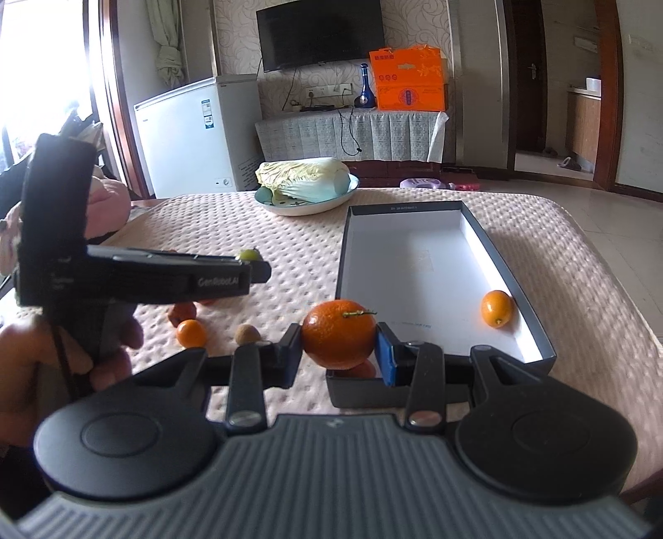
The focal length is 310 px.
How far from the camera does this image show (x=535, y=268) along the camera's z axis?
33.4 centimetres

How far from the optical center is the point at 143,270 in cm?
12.1

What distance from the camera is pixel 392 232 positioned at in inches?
17.45

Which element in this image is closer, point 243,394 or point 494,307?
point 243,394

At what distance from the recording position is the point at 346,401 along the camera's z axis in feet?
0.68

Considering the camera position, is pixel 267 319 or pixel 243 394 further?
pixel 267 319

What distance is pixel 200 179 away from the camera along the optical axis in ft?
6.43

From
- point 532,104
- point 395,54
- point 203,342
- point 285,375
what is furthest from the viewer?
point 532,104

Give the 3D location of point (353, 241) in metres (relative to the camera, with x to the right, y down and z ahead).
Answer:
(0.023, -0.018, 0.433)

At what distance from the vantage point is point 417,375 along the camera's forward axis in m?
0.07

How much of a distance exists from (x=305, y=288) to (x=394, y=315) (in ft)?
0.37

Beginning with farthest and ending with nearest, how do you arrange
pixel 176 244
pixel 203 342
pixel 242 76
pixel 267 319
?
pixel 242 76
pixel 176 244
pixel 267 319
pixel 203 342

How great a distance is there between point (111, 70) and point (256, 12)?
1.22 m

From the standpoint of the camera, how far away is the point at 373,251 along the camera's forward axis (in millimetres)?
408

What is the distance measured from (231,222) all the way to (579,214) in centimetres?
199.4

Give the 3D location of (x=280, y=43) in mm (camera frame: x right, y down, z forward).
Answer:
(-409, -1542, 1837)

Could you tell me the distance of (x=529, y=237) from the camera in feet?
1.31

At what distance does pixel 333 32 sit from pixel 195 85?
3.269 feet

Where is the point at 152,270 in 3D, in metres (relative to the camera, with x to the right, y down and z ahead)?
(-0.085, 0.007, 0.124)

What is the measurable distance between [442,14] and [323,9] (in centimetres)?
82.2

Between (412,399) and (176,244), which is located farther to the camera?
(176,244)

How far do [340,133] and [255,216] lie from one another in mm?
1394

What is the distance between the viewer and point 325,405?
0.727ft
